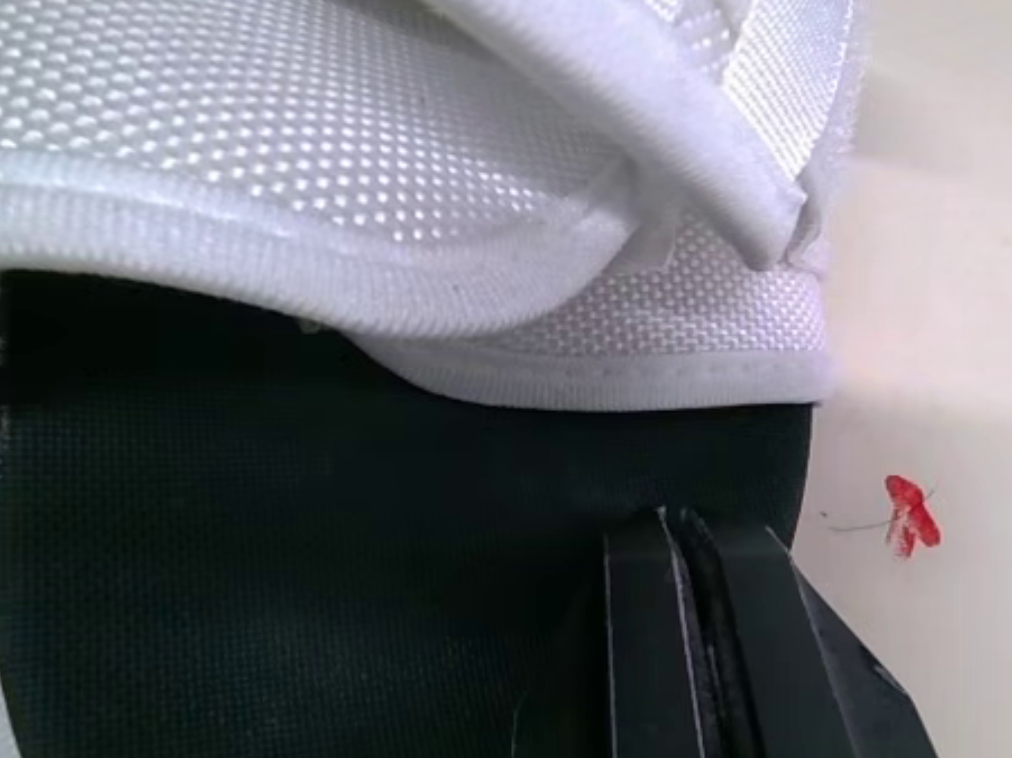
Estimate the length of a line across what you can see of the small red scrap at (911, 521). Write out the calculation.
Actual size ≈ 1.1 cm
Opposite edges: (910, 480), (913, 547)
Size in the image = √((913 - 910)² + (547 - 480)²) = 67 px
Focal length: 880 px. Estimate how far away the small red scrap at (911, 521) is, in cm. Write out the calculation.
Distance from the camera = focal length · actual size / size in the image = 880 · 1.1 / 67 = 14.4 cm
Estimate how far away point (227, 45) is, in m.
0.066
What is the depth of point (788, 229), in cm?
8.1
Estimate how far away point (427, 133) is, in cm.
7.1
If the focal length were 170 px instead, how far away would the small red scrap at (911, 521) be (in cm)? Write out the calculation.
Distance from the camera = focal length · actual size / size in the image = 170 · 1.1 / 67 = 2.8 cm
